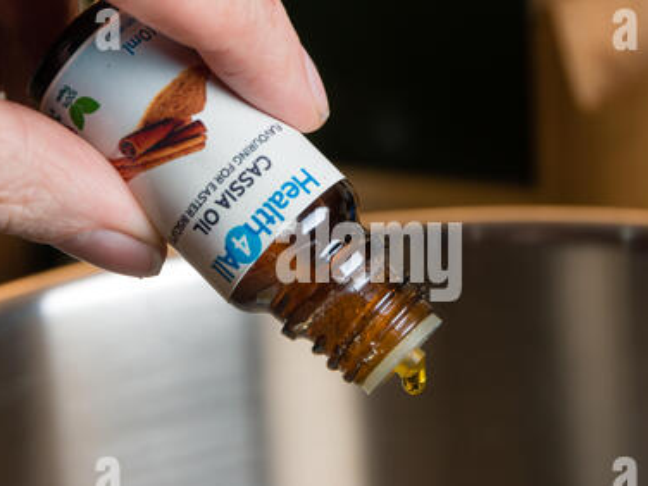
From the bottle label located at 190,150, how far is the surface at 173,74, in mm? A rough figure will do.
=> 11
Is it the bottle label located at 190,150 or the surface at 149,348 that's closer to the camera?
=> bottle label located at 190,150
Say the depth of the surface at 586,297. (Unit: mm) A rough figure will do.
=> 293
Checking: how far is the surface at 173,74 from my camera right now, in mm? A rough figure will do.
=> 220
